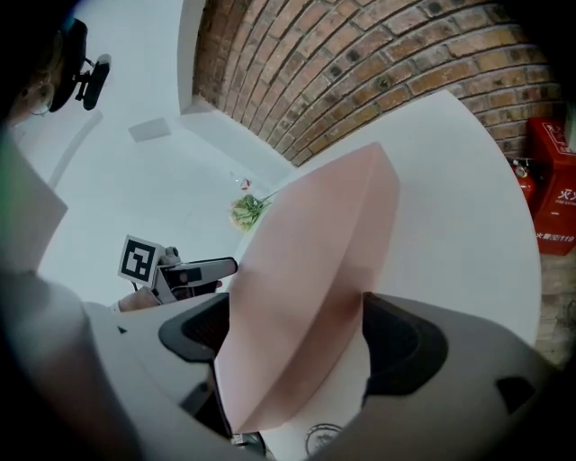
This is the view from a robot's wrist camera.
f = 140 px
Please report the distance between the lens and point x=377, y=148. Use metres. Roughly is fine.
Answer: 0.11m.
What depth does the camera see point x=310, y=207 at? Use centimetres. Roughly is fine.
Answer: 12cm.
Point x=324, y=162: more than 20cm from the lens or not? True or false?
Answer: True.
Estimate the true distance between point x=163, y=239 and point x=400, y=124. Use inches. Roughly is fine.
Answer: 38in.
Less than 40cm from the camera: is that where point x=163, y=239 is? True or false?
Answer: False.
